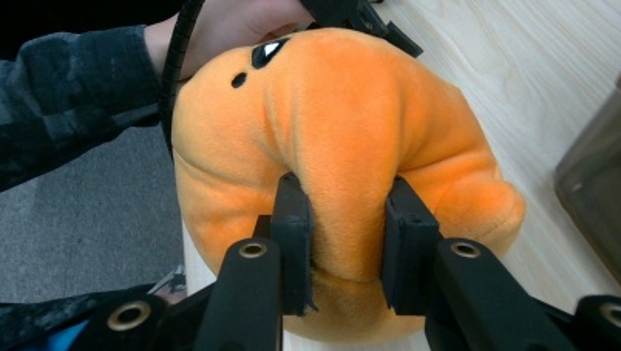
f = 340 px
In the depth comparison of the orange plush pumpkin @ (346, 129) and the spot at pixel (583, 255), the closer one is the orange plush pumpkin @ (346, 129).
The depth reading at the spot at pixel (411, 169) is 9.8 cm.
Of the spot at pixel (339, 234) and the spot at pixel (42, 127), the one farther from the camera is the spot at pixel (42, 127).
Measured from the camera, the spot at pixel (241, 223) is 9.7 cm away.
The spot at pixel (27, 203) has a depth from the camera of 98.0 cm.
